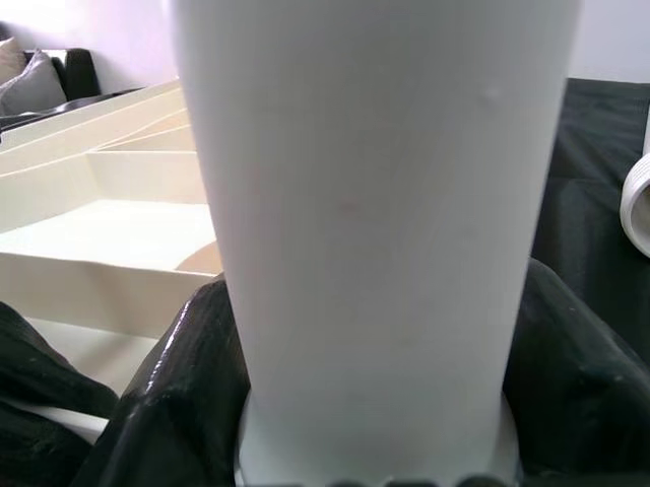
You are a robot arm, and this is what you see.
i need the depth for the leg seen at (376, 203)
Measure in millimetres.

56 millimeters

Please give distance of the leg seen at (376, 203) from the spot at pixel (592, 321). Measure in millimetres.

37 millimeters

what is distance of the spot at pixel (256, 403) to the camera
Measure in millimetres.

62 millimeters

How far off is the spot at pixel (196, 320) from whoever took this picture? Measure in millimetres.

64 millimeters

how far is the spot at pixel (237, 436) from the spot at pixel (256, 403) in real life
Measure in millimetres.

6 millimeters

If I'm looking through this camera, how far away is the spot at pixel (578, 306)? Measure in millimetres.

62 millimeters

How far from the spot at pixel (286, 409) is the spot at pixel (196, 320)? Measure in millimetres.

19 millimeters

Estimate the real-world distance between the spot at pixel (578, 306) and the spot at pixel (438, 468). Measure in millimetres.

32 millimeters

